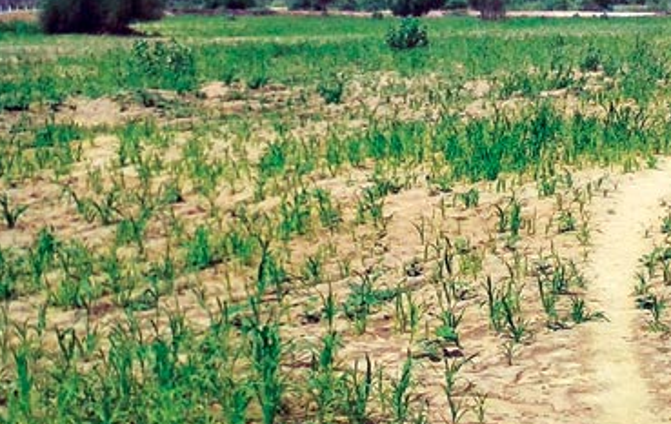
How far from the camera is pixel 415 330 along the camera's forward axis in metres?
6.00

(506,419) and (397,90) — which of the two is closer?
(506,419)

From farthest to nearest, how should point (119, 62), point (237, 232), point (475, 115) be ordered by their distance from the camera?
point (119, 62) > point (475, 115) > point (237, 232)

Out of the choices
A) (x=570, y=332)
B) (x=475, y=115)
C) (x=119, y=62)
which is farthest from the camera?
(x=119, y=62)

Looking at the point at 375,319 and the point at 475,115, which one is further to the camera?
the point at 475,115

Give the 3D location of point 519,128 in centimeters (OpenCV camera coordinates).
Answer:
(218, -99, 1154)

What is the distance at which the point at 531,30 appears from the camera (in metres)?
44.1

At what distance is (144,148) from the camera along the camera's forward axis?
39.3 feet

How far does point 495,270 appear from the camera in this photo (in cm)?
698

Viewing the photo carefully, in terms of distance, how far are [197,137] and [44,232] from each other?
4.48 m

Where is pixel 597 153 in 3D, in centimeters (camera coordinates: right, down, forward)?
(276, -62, 1020)

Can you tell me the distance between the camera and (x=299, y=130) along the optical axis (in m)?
13.4

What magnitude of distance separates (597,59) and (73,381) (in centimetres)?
1718

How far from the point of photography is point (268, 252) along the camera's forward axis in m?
7.49

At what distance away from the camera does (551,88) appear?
17.0m

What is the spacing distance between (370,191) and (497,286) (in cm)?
259

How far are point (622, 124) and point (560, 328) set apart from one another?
6.52 meters

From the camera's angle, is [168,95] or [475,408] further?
[168,95]

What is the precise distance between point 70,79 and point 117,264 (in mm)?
12803

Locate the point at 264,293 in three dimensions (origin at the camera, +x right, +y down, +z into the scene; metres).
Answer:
(-0.50, 0.58, 6.93)

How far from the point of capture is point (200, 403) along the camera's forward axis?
15.8 feet

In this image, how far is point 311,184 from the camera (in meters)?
9.84

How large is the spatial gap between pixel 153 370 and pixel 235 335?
995mm
